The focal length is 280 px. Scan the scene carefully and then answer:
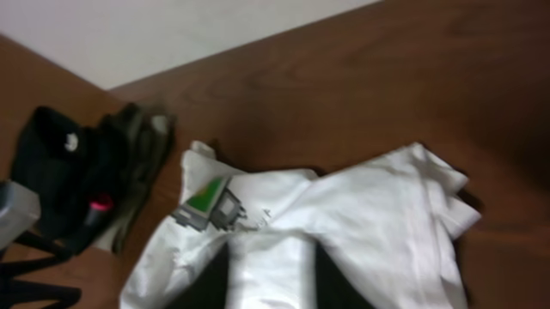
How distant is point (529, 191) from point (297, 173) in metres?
0.228

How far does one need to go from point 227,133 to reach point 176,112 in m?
0.200

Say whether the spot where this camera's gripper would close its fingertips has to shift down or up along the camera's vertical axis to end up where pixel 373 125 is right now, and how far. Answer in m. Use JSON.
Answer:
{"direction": "up", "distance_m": 0.070}

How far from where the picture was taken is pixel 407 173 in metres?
0.271

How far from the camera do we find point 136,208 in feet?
1.847

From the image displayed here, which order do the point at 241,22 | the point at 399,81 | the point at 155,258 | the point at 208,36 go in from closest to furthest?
the point at 399,81, the point at 155,258, the point at 241,22, the point at 208,36

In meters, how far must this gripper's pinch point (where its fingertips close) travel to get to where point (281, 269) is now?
0.243

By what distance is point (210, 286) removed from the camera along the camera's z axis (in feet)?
0.234

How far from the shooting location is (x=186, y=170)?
1.621ft

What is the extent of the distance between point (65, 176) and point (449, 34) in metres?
0.614

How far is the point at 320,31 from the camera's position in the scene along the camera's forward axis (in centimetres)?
47.1

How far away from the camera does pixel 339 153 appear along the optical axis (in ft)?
1.196

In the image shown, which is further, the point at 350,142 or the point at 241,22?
the point at 241,22

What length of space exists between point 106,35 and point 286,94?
51.7 cm

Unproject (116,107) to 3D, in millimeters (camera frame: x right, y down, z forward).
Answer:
(-483, -141, 858)

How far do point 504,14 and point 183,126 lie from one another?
1.787 ft

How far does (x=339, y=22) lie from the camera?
45.5 cm

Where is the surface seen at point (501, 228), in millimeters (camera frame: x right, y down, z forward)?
(203, 67, 244)

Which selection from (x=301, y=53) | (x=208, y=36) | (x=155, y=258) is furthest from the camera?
(x=208, y=36)

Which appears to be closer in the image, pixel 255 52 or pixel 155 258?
pixel 155 258

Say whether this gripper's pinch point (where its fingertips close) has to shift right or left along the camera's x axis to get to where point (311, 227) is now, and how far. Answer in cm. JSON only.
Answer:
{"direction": "right", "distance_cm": 4.2}

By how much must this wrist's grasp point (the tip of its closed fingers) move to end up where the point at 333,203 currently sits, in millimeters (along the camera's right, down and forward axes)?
(64, 18, 197)

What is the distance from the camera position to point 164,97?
2.299 ft

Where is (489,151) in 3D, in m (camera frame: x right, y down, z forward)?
(0.213, -0.002, 0.271)

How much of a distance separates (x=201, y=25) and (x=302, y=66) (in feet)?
0.822

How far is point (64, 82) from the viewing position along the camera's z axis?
910 millimetres

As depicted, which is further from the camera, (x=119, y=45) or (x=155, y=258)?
(x=119, y=45)
